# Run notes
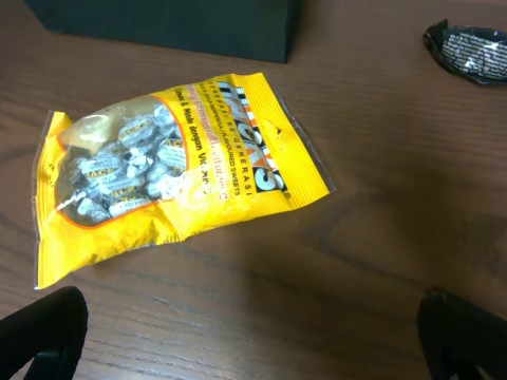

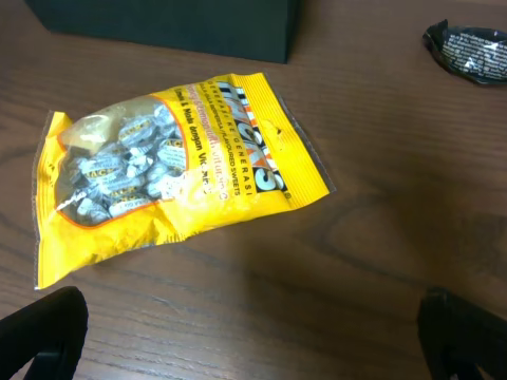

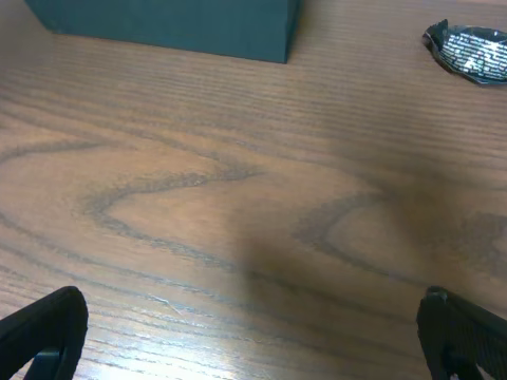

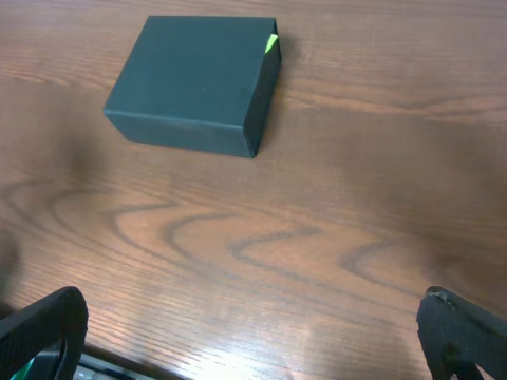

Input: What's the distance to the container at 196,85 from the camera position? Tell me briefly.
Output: It's 44.4 cm away.
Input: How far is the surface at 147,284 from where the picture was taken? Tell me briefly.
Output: The depth is 43.9 cm.
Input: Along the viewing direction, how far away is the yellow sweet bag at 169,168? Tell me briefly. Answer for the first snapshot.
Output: It's about 18.9 cm away.
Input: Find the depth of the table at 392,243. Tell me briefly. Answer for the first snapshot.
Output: I'd estimate 20.2 cm.
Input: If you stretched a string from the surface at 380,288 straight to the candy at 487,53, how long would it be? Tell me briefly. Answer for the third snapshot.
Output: 17.1 cm
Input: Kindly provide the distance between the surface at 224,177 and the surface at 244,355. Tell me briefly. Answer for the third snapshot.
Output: ~10.5 cm
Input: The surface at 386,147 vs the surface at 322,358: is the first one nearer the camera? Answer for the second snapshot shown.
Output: no
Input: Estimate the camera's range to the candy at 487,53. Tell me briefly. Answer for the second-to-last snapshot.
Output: It's roughly 22.5 cm from the lens.
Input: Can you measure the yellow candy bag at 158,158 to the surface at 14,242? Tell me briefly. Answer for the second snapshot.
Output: About 11.3 cm.
